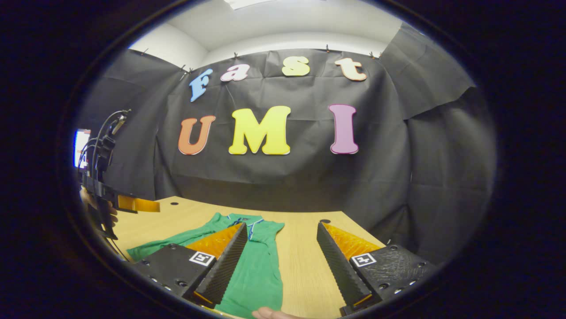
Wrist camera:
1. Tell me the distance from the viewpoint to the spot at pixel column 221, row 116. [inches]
About 31.7 inches.
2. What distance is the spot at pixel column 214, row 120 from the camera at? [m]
0.808 meters or so.
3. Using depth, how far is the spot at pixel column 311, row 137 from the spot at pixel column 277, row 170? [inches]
My estimate is 10.6 inches.
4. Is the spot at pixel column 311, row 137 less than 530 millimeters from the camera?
no
